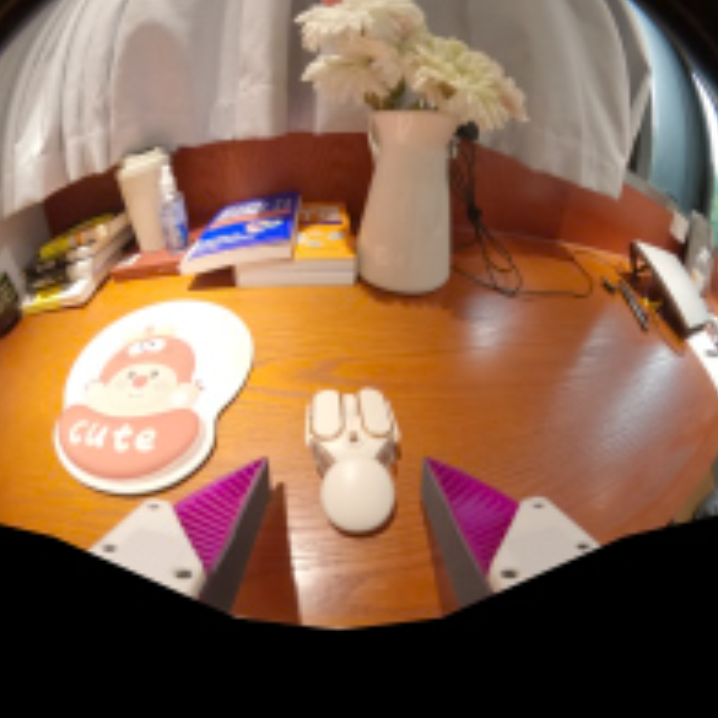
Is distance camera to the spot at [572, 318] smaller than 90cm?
yes
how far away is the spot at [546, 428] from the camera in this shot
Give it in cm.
25.1cm
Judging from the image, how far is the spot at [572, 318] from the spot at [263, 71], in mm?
505mm
